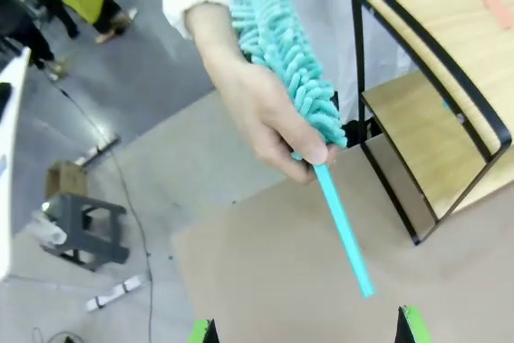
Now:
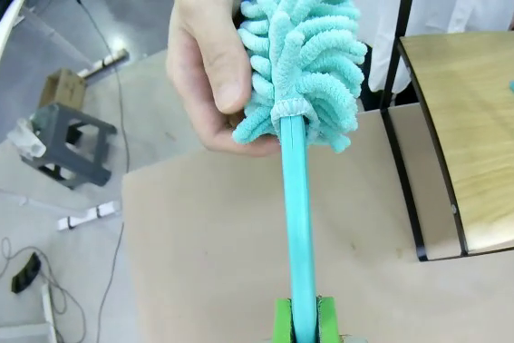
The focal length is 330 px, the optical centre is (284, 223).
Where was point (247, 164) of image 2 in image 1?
[271, 207]
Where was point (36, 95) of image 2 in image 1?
[38, 189]
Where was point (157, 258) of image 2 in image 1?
[215, 294]
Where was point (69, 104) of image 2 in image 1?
[76, 192]
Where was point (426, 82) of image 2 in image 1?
[385, 119]
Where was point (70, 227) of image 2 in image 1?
[99, 306]
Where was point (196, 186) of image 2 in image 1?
[235, 232]
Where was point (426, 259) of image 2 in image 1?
[419, 241]
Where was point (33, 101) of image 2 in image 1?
[36, 194]
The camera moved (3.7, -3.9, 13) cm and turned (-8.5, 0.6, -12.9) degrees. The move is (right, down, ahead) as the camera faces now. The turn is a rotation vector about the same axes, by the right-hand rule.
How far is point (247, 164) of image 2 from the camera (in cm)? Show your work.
Same point in image 1: (271, 207)
Lens distortion: small
With the camera's turn undone = (271, 207) rotated by (8.5, -0.6, 12.9) degrees = (277, 155)
Parallax in x = 277 − 247 = 30 px
Pixels from centre = 277 − 284 = -7 px
Depth = (focal length × move right − pixels from centre × move ahead) ÷ parallax = (330 × 3.7 − (-7) × 13) ÷ 30 = (1221 − (-91)) ÷ 30 = 1312 ÷ 30 = 43.7 cm
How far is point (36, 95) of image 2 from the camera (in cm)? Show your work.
Same point in image 1: (38, 189)
Lens distortion: too large to triangulate
Depth ≈ 180.6 cm
